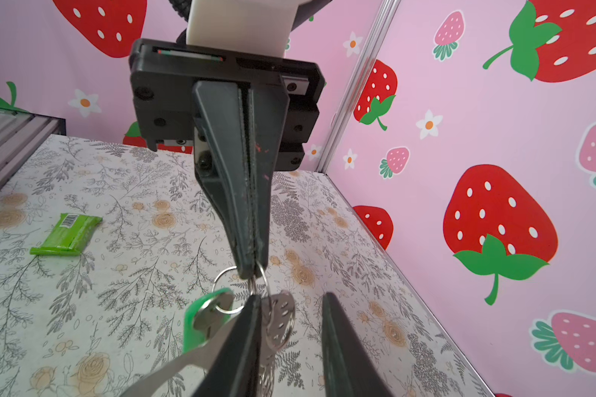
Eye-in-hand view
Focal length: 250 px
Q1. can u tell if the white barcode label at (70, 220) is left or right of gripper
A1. left

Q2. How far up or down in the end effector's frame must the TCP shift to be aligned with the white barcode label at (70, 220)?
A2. down: 15.1 cm

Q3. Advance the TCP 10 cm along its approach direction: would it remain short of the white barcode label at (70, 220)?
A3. yep

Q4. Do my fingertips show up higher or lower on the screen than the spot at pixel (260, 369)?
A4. higher

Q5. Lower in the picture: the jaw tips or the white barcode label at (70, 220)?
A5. the jaw tips

